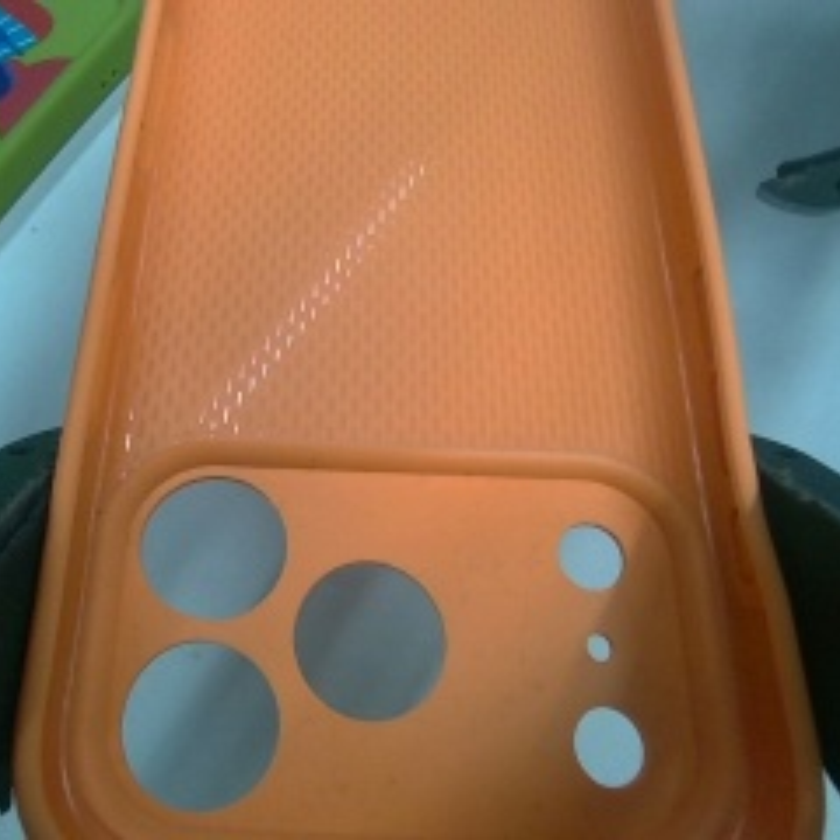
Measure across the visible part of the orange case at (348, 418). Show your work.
True size ~ 6.8 cm
Opposite edges: (68, 418), (740, 418)
Apparent size = 740 - 68 = 672 px
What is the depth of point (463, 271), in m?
0.089
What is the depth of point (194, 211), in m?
0.092
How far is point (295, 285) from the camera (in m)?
0.088
